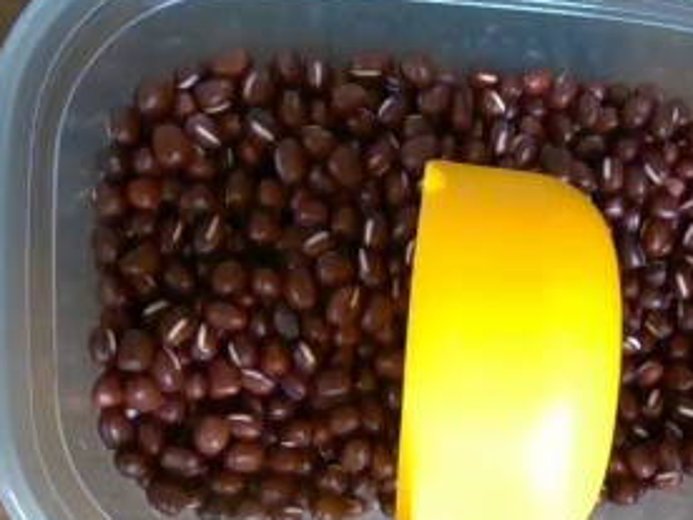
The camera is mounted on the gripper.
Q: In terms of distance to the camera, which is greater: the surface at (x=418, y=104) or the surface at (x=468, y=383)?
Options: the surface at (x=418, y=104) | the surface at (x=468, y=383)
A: the surface at (x=418, y=104)
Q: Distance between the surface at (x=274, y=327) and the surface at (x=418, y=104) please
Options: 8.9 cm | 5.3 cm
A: 5.3 cm
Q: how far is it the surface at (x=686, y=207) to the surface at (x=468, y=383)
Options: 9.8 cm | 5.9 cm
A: 9.8 cm
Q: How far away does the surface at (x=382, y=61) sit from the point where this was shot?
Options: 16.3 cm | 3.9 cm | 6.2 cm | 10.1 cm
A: 16.3 cm
